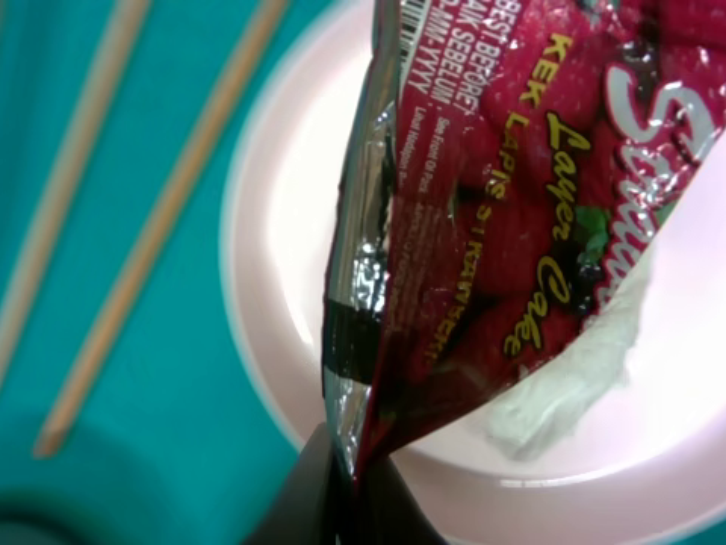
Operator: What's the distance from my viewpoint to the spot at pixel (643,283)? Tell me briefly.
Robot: The range from the camera to the spot at pixel (643,283) is 15.6 cm.
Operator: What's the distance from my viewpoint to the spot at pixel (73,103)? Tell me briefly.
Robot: The range from the camera to the spot at pixel (73,103) is 18.5 cm.
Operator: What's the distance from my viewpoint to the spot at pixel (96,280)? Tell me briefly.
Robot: The range from the camera to the spot at pixel (96,280) is 18.8 cm.
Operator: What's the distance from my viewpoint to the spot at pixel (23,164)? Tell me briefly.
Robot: The range from the camera to the spot at pixel (23,164) is 19.0 cm.
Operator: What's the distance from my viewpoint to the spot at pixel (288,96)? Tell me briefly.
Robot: The range from the camera to the spot at pixel (288,96) is 15.2 cm.
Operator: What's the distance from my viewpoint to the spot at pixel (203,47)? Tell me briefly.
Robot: The range from the camera to the spot at pixel (203,47) is 17.8 cm.
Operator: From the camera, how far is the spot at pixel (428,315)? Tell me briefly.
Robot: The distance from the camera to the spot at pixel (428,315) is 9.5 cm.
